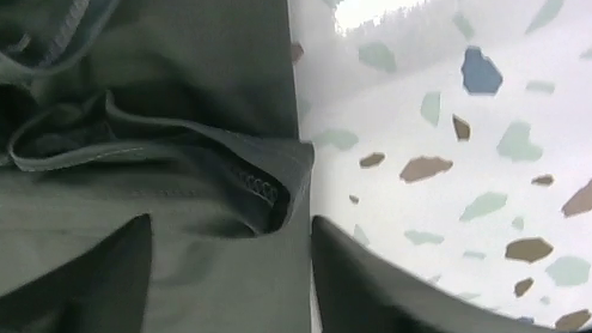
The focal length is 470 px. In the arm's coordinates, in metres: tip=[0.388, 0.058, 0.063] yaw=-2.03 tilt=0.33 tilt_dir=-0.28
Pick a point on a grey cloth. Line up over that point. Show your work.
Grey cloth: at (37, 41)
Going straight down, the gripper lands at: (232, 206)
Offset right in the image ≈ -0.064 m
Offset up in the image ≈ 0.050 m
Image right, in the arm's axes = (cos(yaw), sin(yaw)) = (cos(-2.03), sin(-2.03)) = (-0.443, -0.896)
Image up, in the arm's axes = (-sin(yaw), cos(yaw)) = (0.896, -0.443)
Move = offset right * image right + offset up * image up = -0.064 * (-0.443, -0.896) + 0.050 * (0.896, -0.443) = (0.073, 0.035) m
Goal = tip + move = (0.388, 0.058) + (0.073, 0.035) = (0.461, 0.093) m
Length of the move = sqrt(0.073^2 + 0.035^2) = 0.081 m
Lined up before moving (within 0.02 m)? 0.081 >= 0.02, so no
